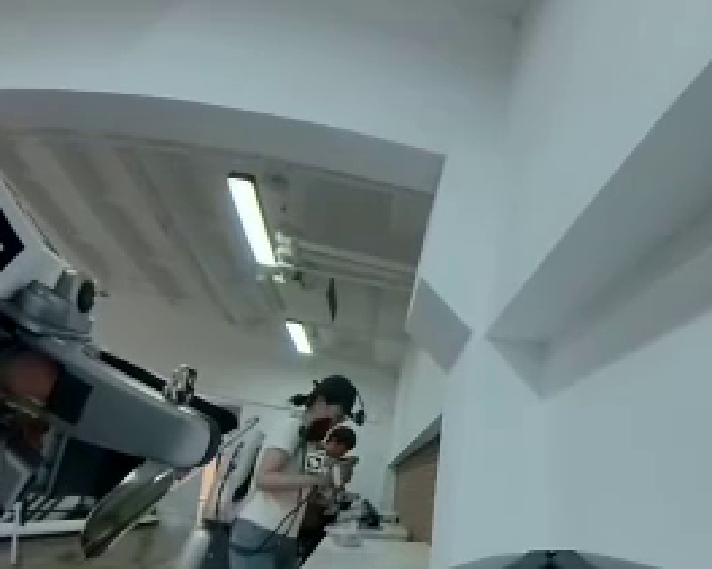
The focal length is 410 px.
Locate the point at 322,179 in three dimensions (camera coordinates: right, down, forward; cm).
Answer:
(-24.3, -70.3, 294.7)

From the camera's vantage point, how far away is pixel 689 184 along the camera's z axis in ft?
1.228

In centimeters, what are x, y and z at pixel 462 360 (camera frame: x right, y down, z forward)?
(26.3, 19.2, 102.2)

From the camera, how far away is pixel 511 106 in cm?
130.4

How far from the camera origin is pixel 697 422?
333 millimetres

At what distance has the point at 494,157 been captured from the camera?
3.974 feet

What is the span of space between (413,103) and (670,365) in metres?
1.189

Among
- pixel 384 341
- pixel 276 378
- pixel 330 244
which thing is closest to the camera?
pixel 330 244

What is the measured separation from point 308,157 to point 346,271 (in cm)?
197.9

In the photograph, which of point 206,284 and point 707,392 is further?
point 206,284

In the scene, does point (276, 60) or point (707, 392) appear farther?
point (276, 60)

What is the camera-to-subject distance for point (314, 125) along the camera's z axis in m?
1.316

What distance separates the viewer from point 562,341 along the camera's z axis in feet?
2.608

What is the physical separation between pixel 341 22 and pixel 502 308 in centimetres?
133.6

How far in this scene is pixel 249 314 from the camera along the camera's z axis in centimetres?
567.0

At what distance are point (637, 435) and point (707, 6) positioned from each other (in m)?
0.544

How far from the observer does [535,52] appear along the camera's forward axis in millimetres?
1114

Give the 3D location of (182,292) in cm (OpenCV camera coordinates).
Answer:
(-220.9, 6.0, 557.5)

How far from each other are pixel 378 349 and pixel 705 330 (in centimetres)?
497.9

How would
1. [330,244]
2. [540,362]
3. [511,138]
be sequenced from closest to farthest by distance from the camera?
[540,362]
[511,138]
[330,244]

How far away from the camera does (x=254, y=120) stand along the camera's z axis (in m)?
1.366

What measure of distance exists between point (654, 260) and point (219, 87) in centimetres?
138.8

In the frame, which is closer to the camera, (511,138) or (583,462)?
(583,462)
